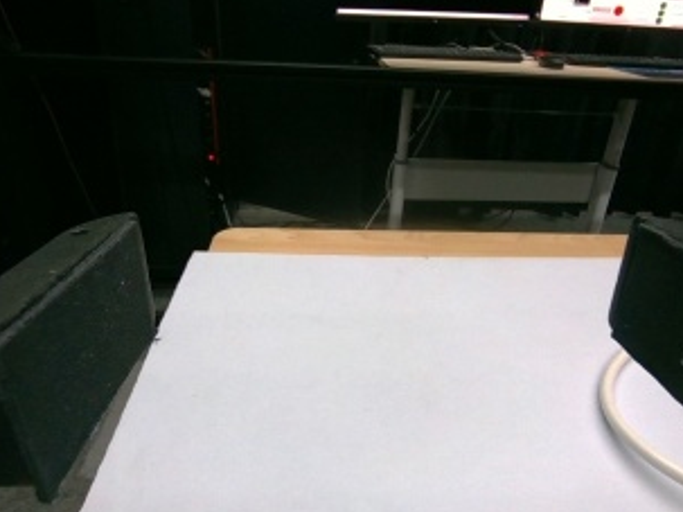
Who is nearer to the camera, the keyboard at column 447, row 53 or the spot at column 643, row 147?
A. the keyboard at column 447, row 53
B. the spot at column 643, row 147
A
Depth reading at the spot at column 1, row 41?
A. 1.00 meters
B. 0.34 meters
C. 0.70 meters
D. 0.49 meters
A
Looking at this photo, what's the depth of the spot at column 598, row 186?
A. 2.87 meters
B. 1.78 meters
B
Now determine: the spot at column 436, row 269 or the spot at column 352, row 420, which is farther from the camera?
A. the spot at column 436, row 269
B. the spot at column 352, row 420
A
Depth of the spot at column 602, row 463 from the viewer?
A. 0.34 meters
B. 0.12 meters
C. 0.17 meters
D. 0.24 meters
D
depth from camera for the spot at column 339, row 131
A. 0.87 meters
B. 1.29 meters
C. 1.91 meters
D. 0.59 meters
C
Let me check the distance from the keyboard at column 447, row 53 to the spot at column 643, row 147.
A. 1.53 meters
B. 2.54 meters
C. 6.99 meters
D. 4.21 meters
A
